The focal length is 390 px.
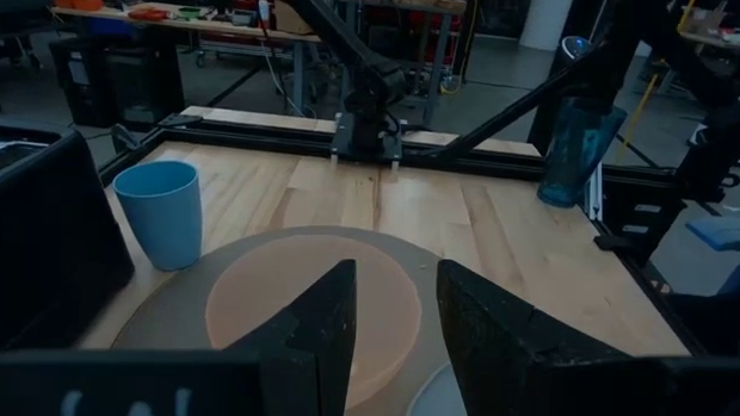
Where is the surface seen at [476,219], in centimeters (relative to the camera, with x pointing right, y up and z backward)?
(16.0, -1.8, -58.3)

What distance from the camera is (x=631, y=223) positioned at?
2.384 feet

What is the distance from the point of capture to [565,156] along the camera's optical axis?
619 mm

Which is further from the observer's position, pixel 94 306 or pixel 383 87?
pixel 383 87

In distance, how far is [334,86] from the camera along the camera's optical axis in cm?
348.9

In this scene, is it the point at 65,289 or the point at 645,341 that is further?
the point at 645,341

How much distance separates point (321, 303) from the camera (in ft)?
0.25

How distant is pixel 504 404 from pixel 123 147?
2.411 feet

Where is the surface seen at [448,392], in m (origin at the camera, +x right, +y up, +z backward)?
(0.068, -0.162, -0.336)

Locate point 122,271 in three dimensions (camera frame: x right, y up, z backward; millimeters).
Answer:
(-261, -66, -401)

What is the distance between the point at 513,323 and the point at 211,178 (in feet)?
2.02

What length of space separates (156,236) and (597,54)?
2.125 ft

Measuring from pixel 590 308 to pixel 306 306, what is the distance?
0.47 metres

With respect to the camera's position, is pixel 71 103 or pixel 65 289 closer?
pixel 65 289

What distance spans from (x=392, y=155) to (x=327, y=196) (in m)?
0.16

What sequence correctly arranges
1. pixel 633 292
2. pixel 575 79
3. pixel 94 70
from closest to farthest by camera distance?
1. pixel 633 292
2. pixel 575 79
3. pixel 94 70

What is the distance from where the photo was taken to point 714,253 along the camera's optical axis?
2.23m

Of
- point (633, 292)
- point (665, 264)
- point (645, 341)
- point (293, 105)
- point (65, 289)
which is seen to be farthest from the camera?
point (293, 105)

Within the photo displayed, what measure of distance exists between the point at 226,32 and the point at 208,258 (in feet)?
8.60

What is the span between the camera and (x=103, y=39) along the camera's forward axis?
2693mm

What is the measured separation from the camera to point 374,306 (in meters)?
0.38

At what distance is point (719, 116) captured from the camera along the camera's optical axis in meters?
0.65

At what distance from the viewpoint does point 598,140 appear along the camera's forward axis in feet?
1.93
